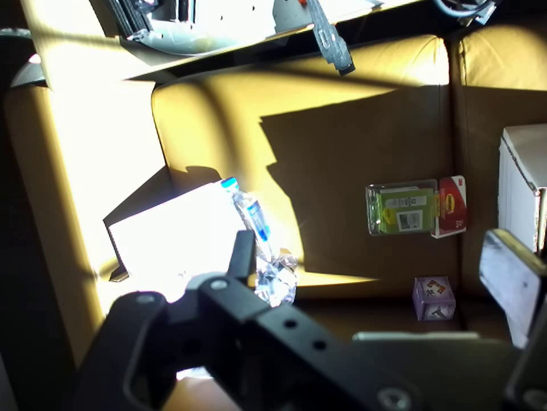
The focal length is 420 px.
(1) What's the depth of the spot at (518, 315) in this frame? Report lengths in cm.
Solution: Around 13.3 centimeters.
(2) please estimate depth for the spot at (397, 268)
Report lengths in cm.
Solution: That's 81.5 centimeters.
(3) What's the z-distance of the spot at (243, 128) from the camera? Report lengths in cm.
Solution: Roughly 81.1 centimeters from the viewpoint.
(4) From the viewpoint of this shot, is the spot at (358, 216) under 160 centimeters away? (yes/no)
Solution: yes
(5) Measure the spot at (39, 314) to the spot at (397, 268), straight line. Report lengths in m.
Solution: Just about 1.526 meters.
